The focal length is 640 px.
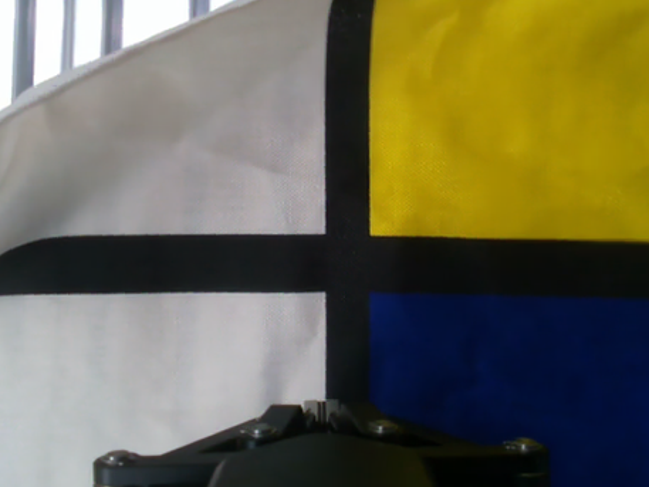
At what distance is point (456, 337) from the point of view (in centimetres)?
30.5

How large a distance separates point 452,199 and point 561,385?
103mm

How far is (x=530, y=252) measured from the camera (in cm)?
30.4

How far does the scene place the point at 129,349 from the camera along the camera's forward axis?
0.302 m

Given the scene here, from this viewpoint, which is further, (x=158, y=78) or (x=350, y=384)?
(x=350, y=384)

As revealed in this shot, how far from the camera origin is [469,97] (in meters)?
0.299

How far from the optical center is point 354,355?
0.304 metres

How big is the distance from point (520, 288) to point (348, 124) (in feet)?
0.370

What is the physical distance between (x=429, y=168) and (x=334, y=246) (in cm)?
5.8

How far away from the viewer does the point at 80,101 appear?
261 millimetres

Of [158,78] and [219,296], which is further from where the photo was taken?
[219,296]

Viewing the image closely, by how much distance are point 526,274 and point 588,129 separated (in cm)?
7.4

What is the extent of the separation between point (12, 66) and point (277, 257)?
0.149 metres

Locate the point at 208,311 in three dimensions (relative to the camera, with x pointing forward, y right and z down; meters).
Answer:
(0.303, -0.055, 0.032)

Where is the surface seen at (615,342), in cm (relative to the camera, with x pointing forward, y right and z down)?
(30.6, 13.9, 4.7)

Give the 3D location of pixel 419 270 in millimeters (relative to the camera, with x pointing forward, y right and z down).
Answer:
(303, 45, 13)

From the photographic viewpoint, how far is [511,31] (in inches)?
11.68

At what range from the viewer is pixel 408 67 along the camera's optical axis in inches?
11.70

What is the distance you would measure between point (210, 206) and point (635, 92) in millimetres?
207

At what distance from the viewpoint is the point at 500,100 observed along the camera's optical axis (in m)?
0.299
